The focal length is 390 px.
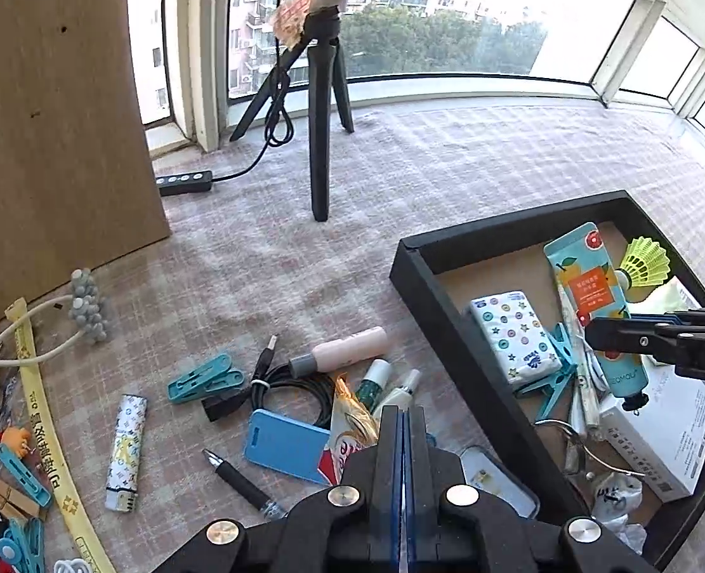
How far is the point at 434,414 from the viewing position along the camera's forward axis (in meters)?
0.261

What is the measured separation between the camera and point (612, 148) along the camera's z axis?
58.1 centimetres

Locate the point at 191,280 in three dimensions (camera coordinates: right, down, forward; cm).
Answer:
(-13.4, -0.7, 30.3)

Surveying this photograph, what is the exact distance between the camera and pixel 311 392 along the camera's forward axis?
10.06 inches

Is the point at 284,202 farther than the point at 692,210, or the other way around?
the point at 692,210

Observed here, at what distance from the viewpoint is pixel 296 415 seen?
9.86 inches

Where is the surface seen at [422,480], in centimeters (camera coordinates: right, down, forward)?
(1.5, 4.4, 8.1)

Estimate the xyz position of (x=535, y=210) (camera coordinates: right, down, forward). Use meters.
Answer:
(0.172, -0.075, 0.336)

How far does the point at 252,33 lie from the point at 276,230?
9.90 inches

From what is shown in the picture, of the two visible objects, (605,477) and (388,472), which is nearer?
(388,472)

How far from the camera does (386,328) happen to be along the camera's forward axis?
0.297 metres

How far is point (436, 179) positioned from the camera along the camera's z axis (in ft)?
1.366

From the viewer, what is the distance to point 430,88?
0.529 metres

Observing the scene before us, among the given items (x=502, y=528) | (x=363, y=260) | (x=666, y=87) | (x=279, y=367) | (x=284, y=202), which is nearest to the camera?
(x=502, y=528)

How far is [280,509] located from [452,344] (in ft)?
0.527

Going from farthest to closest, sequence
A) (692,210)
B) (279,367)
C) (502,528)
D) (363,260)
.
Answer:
1. (692,210)
2. (363,260)
3. (279,367)
4. (502,528)

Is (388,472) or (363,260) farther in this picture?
(363,260)

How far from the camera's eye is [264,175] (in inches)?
15.18

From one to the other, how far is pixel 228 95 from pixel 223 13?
0.425ft

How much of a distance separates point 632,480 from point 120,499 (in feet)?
1.190

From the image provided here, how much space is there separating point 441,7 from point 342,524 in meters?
0.605

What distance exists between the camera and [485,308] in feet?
0.932

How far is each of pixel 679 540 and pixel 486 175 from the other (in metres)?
0.431
